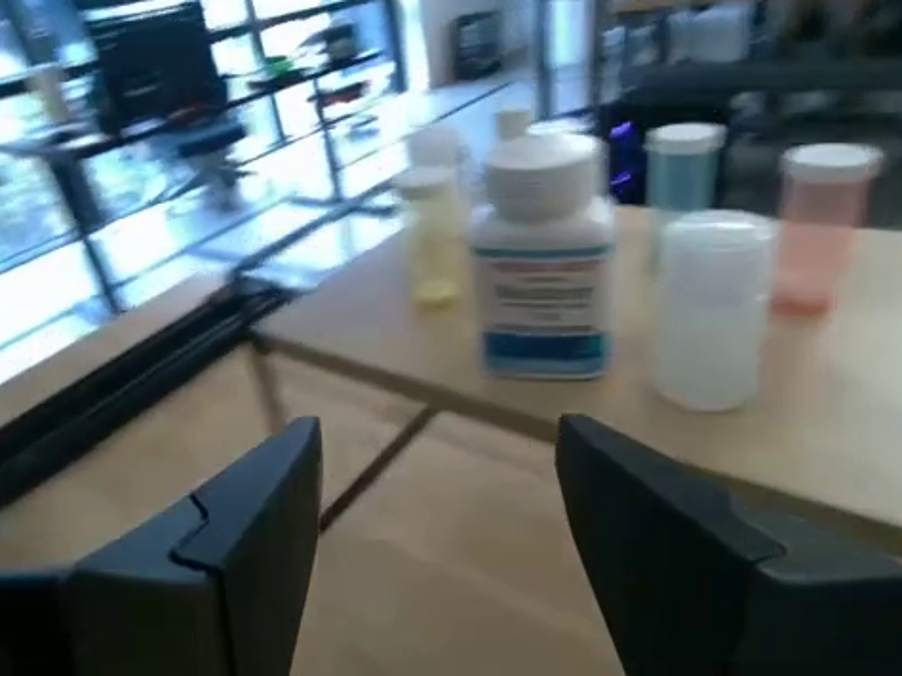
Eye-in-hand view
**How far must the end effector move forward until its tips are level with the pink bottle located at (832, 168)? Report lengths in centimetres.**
12.8

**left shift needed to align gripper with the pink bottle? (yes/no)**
no

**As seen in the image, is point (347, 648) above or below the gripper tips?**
below

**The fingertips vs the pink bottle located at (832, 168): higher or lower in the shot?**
lower

